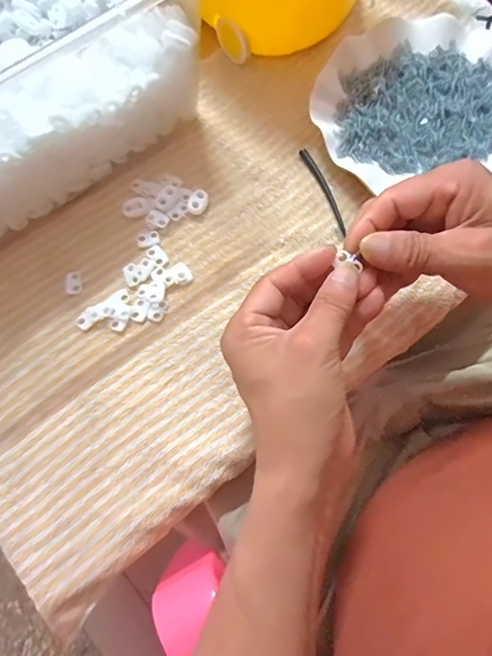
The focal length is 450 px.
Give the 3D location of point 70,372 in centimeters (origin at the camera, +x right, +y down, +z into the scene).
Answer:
(-13.1, 3.4, 33.7)

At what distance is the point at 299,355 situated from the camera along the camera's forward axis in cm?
23.1

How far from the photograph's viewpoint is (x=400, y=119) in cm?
38.0

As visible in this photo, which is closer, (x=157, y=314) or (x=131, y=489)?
(x=131, y=489)

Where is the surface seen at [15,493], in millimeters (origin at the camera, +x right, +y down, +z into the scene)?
(-161, 115, 312)

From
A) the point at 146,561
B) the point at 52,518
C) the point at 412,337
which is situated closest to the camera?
the point at 52,518

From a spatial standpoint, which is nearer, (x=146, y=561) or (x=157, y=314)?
(x=157, y=314)

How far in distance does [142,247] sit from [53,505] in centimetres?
20.1

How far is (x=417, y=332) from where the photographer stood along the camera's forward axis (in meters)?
0.342

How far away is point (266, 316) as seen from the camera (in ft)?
0.871

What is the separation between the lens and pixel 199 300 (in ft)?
1.152

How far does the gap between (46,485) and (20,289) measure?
0.503 feet

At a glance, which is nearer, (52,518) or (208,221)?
(52,518)

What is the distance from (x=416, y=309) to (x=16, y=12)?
0.390 metres

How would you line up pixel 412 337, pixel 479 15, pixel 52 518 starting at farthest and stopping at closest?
pixel 479 15 > pixel 412 337 > pixel 52 518

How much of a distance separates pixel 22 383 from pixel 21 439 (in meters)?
0.041

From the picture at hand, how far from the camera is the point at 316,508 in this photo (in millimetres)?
233

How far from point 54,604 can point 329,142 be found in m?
0.391

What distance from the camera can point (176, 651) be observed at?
284 millimetres

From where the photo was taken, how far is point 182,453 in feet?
1.035

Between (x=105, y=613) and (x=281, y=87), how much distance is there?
827mm

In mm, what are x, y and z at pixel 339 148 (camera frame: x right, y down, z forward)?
(76, -146, 364)

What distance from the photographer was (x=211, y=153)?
386 mm
